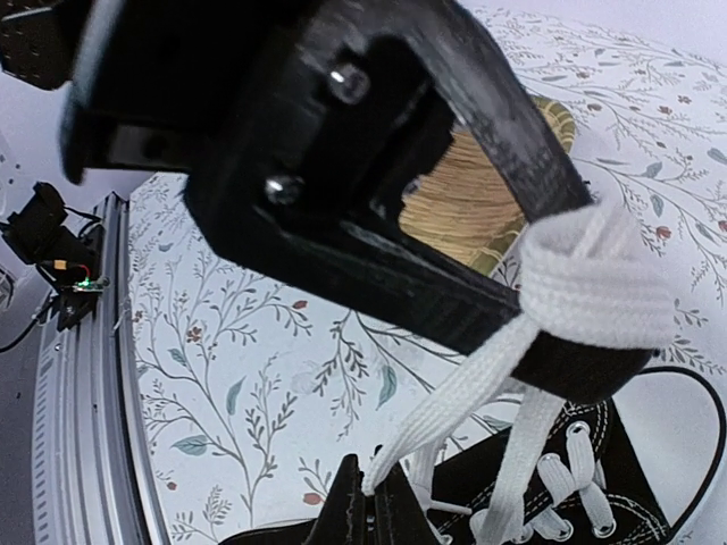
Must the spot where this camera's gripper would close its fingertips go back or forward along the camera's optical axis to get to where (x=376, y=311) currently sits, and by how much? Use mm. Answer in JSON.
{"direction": "back", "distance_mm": 30}

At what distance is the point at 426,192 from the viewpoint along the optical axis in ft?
0.93

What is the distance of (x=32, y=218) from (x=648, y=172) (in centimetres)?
60.0

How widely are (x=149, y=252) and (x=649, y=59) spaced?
634mm

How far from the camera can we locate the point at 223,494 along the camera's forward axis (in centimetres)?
19.3

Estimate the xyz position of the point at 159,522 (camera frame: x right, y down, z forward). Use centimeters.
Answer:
(-13.2, 16.3, 18.9)

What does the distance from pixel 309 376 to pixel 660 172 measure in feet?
0.97

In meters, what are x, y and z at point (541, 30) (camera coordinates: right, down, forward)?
(0.256, -0.348, 0.447)

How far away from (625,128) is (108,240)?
62.5 cm

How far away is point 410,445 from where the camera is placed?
0.228ft

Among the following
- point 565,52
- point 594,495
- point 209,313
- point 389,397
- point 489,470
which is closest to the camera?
point 594,495

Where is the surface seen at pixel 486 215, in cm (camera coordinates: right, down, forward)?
(7.8, -3.5, 23.7)

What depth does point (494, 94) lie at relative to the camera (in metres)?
0.05

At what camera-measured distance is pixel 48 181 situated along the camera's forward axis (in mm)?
495

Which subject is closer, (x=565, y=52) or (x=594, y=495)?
(x=594, y=495)

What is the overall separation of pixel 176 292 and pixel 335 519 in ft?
1.03

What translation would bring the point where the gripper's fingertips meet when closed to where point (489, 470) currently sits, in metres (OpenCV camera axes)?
(0.048, 0.027, 0.040)

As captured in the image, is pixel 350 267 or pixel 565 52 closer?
pixel 350 267

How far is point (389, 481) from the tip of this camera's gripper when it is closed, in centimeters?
1.9

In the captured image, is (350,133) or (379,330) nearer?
(350,133)

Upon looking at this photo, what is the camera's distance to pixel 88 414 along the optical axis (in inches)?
10.50

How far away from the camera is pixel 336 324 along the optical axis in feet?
0.81

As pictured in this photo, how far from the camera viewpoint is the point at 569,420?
13.0 centimetres

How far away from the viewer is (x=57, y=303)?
1.334ft

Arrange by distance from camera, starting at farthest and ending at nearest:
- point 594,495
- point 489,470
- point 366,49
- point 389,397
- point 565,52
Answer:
1. point 565,52
2. point 389,397
3. point 489,470
4. point 594,495
5. point 366,49

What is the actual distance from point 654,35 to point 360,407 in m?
0.57

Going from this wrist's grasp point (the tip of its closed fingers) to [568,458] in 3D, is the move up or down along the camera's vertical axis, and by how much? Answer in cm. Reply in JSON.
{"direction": "down", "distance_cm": 1.7}
